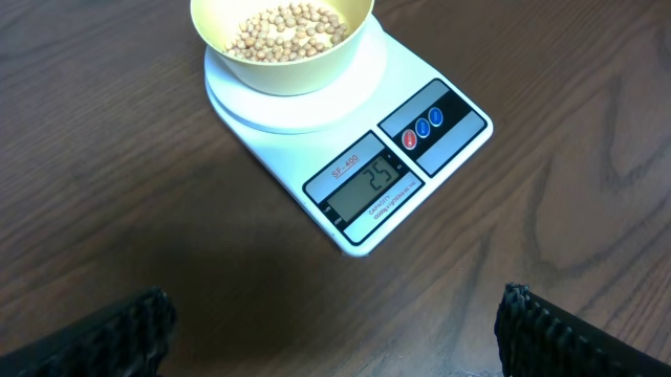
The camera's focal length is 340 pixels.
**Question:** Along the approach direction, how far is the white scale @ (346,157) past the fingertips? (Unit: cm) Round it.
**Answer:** About 15 centimetres along the axis.

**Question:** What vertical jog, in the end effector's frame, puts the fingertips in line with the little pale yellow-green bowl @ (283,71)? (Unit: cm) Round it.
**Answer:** The gripper should go 4 centimetres up.

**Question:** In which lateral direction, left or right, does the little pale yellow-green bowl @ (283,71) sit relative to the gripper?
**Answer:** My answer: left.

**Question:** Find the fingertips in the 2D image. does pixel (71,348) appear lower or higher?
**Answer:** Pixel (71,348) is lower in the 2D image.

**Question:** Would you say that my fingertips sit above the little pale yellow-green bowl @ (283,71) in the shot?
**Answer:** No.

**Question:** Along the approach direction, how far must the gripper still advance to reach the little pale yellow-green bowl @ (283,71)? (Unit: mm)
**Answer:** It's 149 millimetres.

